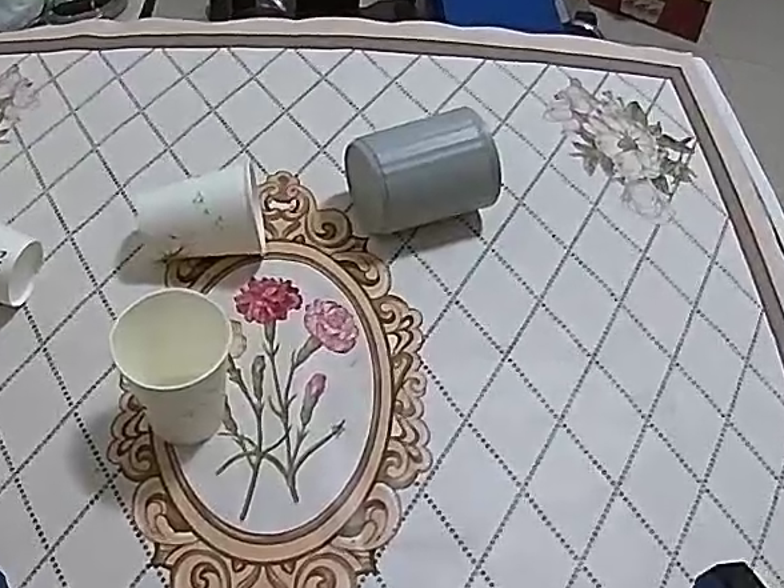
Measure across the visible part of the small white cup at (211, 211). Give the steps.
Physical size ≈ 9.3 cm
Endpoints: (136, 220), (261, 206)
Size in the image = √((261 − 136)² + (220 − 206)²) = 126 px
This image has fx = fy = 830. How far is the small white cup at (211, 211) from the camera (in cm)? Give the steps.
Distance = focal length × physical size ÷ size in the image = 830 × 9.3 ÷ 126 = 61.3 cm
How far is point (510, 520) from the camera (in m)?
0.509
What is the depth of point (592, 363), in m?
0.583
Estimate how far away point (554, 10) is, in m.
1.774
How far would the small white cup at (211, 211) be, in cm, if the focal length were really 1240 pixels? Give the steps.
Distance = focal length × physical size ÷ size in the image = 1240 × 9.3 ÷ 126 = 91.5 cm
